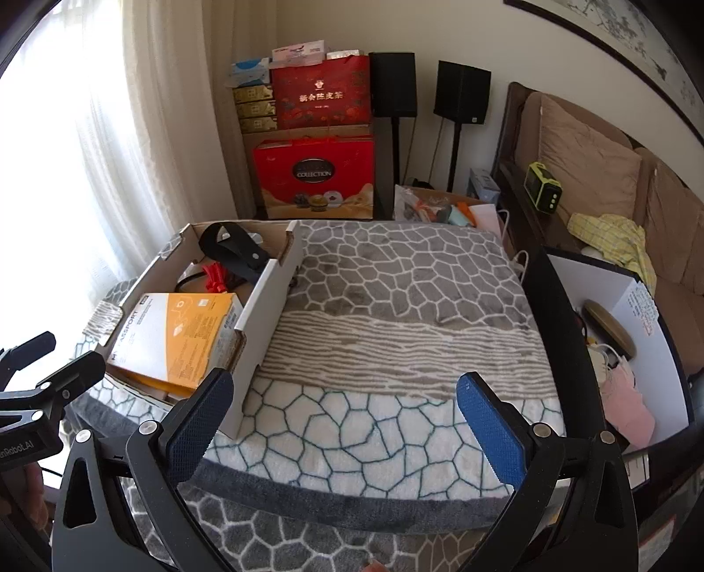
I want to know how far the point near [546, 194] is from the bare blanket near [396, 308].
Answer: ~520 millimeters
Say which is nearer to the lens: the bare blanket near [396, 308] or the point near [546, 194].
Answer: The bare blanket
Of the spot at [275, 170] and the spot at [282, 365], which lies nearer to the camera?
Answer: The spot at [282, 365]
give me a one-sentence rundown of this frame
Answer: A gripper faces a surface covered with a patterned blanket, with open boxes of items on either side, red packages and black speakers at the back, and a brown sofa on the right.
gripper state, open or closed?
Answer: Open, jaws wide apart
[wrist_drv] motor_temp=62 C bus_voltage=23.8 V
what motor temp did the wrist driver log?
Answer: The wrist driver logged a motor temp of 62 C.
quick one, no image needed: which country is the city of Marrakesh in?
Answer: Morocco
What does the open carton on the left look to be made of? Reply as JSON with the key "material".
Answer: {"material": "cardboard"}
